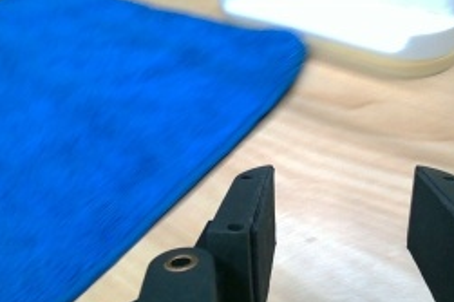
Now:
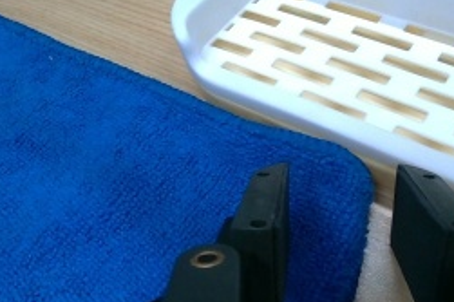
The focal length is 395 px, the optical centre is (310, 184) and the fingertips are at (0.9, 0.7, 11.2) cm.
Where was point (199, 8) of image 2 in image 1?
out of view
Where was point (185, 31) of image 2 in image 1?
out of view
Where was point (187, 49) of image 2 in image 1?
out of view
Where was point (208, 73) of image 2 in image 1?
[232, 7]
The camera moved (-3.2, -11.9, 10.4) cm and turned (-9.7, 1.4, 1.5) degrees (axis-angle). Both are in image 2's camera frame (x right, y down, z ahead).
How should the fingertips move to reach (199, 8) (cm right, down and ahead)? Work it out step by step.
In image 1: out of view, so can't triangulate
Estimated depth ≈ 13.2 cm
Right of the camera = (x − centre x) × depth ÷ focal length = (199 − 310) × 13.2 ÷ 395 = -3.7 cm
Down from the camera = (y − centre y) × depth ÷ focal length = (8 − 184) × 13.2 ÷ 395 = -5.9 cm
From the fingertips = (right, down, depth) − fingertips = (-3.7, -5.9, 13.2) − (0.9, 0.7, 11.2) = (-4.6, -6.6, 2.0) cm
Between the fingers? no
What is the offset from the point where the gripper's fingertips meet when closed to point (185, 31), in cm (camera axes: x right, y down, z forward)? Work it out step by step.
In image 1: out of view, so can't triangulate
Estimated depth ≈ 12.6 cm
Right of the camera = (x − centre x) × depth ÷ focal length = (185 − 310) × 12.6 ÷ 395 = -4.0 cm
Down from the camera = (y − centre y) × depth ÷ focal length = (31 − 184) × 12.6 ÷ 395 = -4.9 cm
From the fingertips = (right, down, depth) − fingertips = (-4.0, -4.9, 12.6) − (0.9, 0.7, 11.2) = (-4.9, -5.6, 1.4) cm
Between the fingers? no
